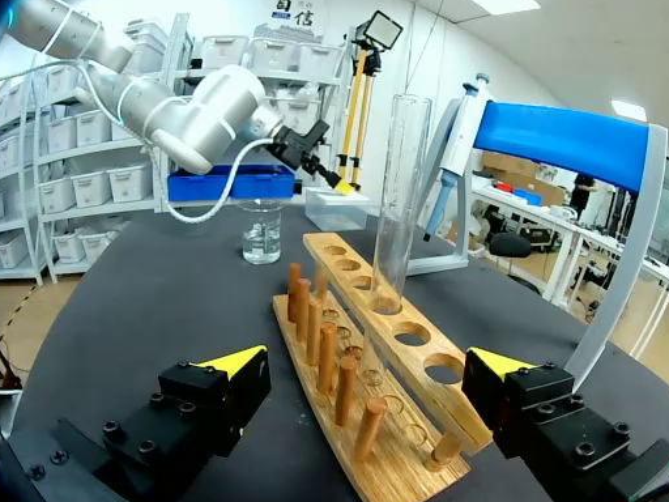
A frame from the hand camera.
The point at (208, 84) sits 34 centimeters from the camera.
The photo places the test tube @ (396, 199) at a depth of 14 centimeters.
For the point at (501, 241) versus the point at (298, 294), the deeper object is the point at (501, 241).
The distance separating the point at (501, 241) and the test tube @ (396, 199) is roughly 147 centimeters.
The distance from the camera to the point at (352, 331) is 25 centimeters.
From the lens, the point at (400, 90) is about 230 centimeters away.
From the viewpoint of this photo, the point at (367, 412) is 11 centimeters away.
